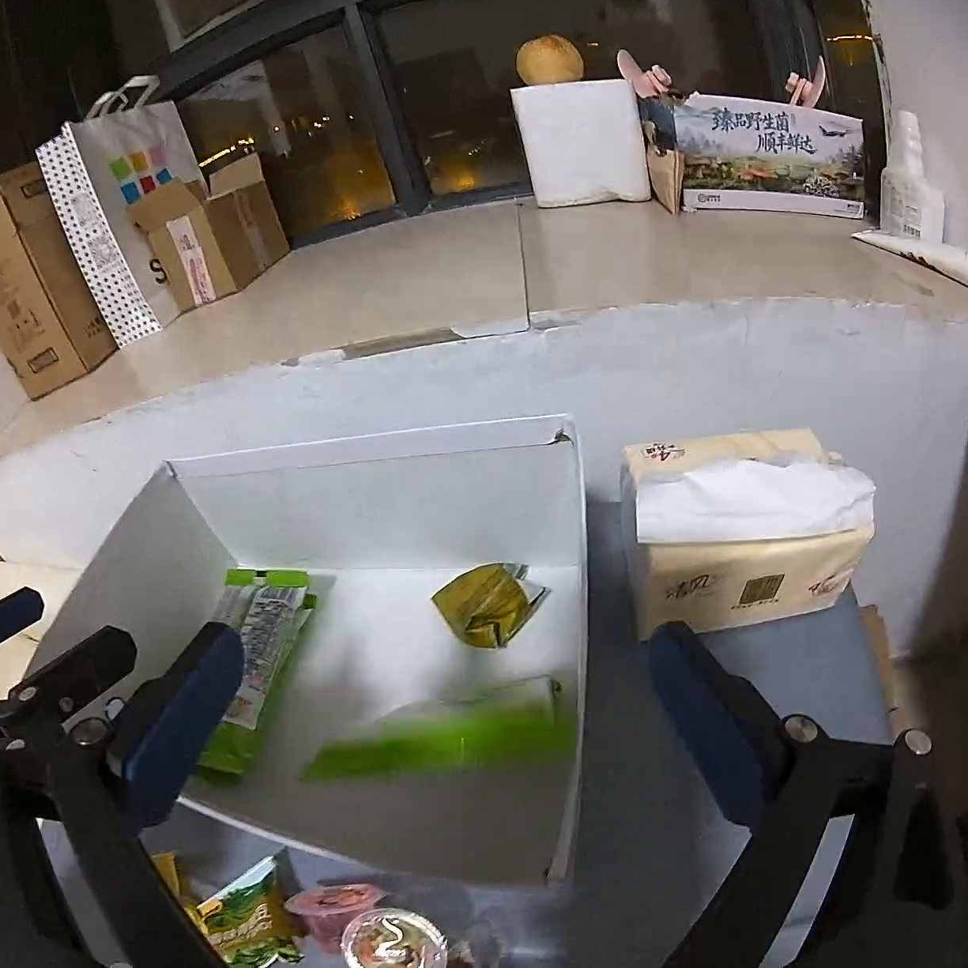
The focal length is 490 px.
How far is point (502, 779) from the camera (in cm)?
20.9
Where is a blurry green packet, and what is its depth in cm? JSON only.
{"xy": [450, 740], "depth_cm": 23.0}
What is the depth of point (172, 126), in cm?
59.5
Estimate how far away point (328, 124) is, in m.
0.648
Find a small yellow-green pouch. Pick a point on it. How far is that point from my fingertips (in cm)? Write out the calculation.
Where the fingertips would meet: pixel (444, 621), depth ≈ 12.9 cm
Small yellow-green pouch: pixel (490, 601), depth ≈ 26.0 cm
Ahead = object depth - fingertip depth = 26.0 - 12.9 = 13.1 cm
Right of the fingertips ≈ 2.6 cm
Down from the fingertips ≈ 2.6 cm
Total distance = √(ahead² + right² + down²) = √(13.1² + 2.6² + 2.6²) = 13.6 cm
